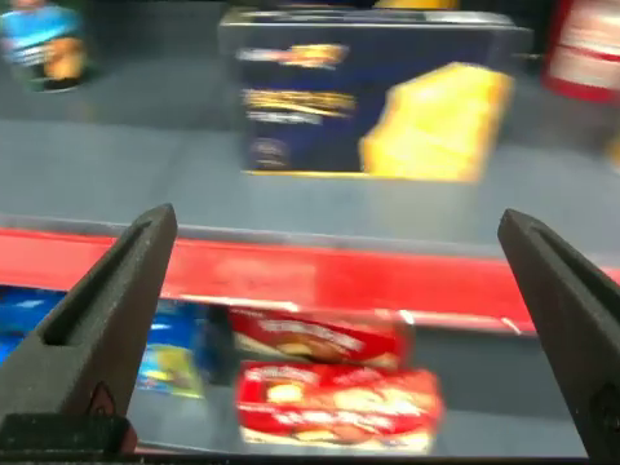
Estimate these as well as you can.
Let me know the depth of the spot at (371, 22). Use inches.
8.5 inches.

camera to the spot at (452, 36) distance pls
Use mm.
220 millimeters.

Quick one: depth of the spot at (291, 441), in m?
0.501 meters.

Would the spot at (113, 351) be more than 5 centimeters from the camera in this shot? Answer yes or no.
Yes.

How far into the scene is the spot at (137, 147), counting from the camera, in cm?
32.2 centimeters.

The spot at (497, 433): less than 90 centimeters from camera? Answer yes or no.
Yes.

